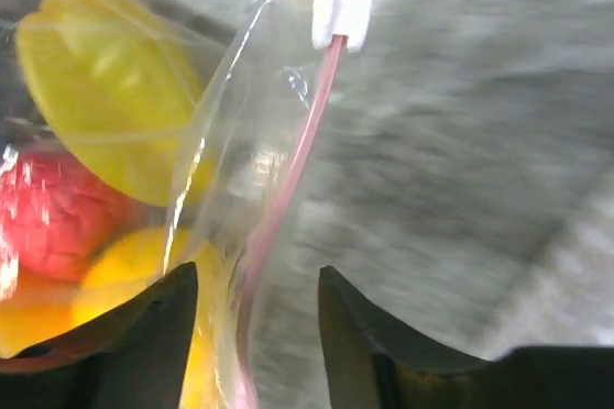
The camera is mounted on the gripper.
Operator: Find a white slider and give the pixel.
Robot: <341, 4>
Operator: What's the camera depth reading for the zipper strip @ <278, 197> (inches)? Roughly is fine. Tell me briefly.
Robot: It's about 8 in away.
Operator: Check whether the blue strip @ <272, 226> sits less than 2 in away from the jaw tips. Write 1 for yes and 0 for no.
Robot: I can't tell, because I don't see any blue strip.
